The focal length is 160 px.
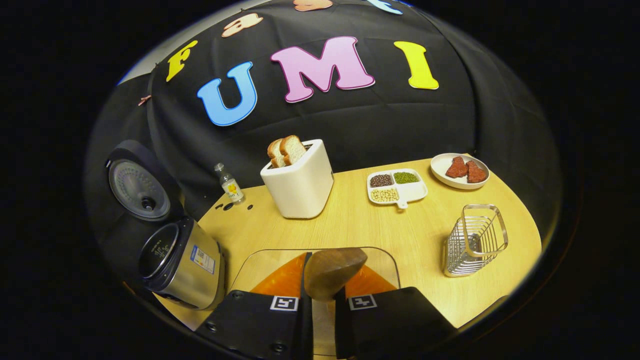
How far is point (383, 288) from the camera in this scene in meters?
0.073

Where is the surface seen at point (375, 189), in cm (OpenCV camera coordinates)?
(14.8, 1.9, 42.2)

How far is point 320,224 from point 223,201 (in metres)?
0.521

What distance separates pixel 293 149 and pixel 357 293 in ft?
1.182

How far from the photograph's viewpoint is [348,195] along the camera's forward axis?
449mm

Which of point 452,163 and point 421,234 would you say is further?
point 452,163

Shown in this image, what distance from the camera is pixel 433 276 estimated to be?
16.9 centimetres

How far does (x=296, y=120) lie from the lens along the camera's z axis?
568 mm

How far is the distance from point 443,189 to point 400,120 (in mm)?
384

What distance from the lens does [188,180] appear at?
711mm

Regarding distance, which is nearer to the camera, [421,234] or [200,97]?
[421,234]

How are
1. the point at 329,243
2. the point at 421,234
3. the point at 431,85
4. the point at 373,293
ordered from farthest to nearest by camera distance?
the point at 431,85
the point at 329,243
the point at 421,234
the point at 373,293

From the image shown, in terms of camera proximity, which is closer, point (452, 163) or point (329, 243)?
point (329, 243)

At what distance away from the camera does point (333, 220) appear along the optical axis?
1.238ft

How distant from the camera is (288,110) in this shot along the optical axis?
54.3 centimetres

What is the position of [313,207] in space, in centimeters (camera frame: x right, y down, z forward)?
(-2.0, 6.7, 39.1)

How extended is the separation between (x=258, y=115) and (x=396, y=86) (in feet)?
1.869

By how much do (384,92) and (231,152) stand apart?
27.94 inches

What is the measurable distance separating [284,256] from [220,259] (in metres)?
0.151

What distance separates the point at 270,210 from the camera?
1.575ft

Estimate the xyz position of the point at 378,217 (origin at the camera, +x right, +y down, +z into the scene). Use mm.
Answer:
(129, 87, 340)

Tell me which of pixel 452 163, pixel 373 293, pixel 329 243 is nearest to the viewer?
pixel 373 293

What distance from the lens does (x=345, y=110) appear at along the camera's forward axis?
544 mm
